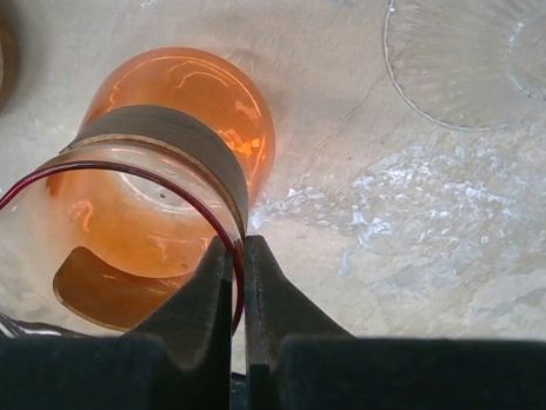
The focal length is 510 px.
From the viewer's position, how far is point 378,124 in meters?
0.264

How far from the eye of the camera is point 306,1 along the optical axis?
0.244m

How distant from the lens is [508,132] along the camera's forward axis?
0.259 metres

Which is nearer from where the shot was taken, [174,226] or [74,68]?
[174,226]

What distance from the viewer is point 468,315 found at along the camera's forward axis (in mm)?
303

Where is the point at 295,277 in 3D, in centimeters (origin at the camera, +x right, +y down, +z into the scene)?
(1.3, 4.2, 30.4)

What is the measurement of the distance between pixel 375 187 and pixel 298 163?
44 mm

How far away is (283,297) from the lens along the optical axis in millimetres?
96

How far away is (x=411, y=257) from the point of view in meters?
0.292

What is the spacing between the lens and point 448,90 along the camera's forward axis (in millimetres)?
254

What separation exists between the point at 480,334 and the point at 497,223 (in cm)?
7.1

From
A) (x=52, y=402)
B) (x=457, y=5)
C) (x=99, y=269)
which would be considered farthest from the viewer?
(x=457, y=5)

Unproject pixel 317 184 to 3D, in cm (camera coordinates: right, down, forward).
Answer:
(2.3, -1.1, 28.0)

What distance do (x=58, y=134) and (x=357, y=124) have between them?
0.166 metres

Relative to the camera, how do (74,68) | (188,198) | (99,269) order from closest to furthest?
(188,198), (99,269), (74,68)

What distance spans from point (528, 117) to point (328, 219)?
11.2 centimetres

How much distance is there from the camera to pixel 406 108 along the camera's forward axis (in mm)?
260

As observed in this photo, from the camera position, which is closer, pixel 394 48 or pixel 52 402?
pixel 52 402

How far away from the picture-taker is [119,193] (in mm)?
168

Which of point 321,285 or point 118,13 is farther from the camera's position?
point 321,285

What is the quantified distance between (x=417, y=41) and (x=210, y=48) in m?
0.102

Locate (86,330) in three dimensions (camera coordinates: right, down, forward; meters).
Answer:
(-0.058, 0.039, 0.156)

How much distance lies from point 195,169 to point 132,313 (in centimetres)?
5.5
